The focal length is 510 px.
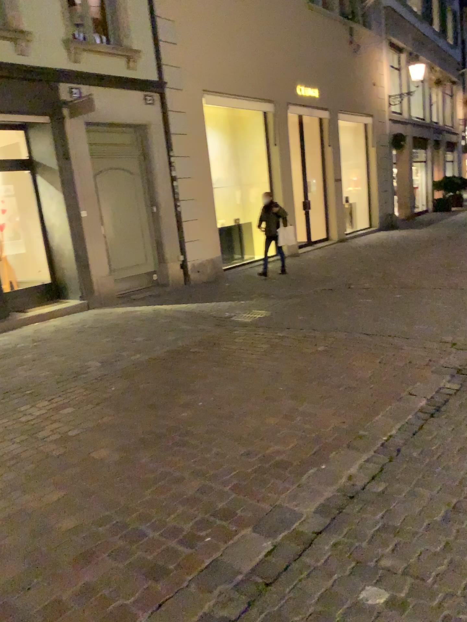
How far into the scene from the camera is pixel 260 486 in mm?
2510

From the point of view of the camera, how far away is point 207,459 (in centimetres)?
282

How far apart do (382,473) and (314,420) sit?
73cm

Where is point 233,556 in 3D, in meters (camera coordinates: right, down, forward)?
(0.00, 1.00, 2.03)

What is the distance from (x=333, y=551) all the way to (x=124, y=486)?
1134 mm

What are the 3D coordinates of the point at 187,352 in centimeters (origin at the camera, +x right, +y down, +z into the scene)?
(-43, 46, 495)

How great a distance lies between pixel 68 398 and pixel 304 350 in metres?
2.02

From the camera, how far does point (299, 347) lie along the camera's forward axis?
465 cm

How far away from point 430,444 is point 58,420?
2430 millimetres

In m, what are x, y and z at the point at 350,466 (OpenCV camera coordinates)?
(0.60, 0.83, 2.62)

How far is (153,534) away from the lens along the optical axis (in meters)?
2.21

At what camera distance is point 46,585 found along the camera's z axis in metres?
1.96

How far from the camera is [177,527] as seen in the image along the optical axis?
2242 millimetres

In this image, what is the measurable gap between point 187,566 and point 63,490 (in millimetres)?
946

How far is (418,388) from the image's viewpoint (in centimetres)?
355

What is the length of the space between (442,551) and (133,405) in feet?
7.71

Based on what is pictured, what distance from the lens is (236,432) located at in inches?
123

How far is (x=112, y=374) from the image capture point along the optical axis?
4531mm
